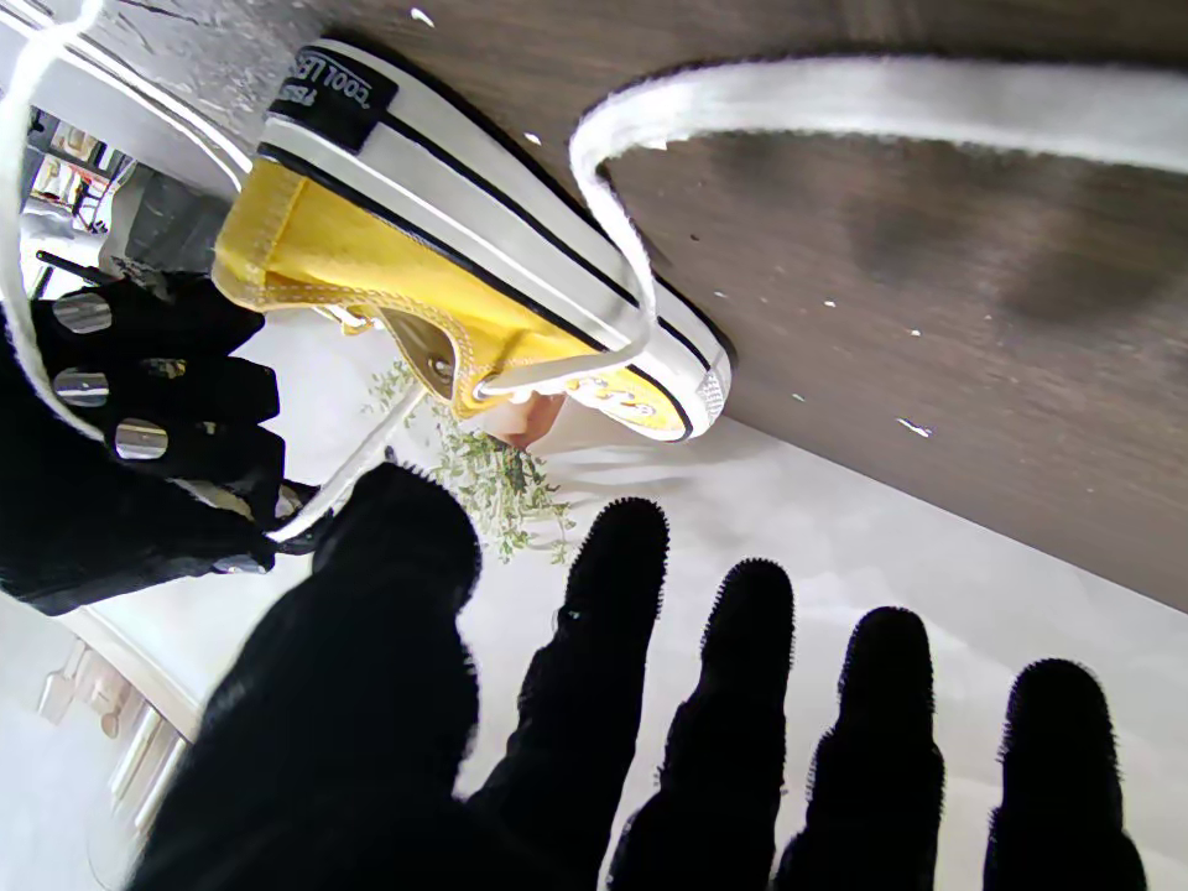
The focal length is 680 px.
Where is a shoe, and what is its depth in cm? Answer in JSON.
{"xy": [405, 224], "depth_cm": 16.7}
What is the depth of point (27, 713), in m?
0.822
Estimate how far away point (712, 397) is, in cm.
29.0
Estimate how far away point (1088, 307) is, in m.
0.123
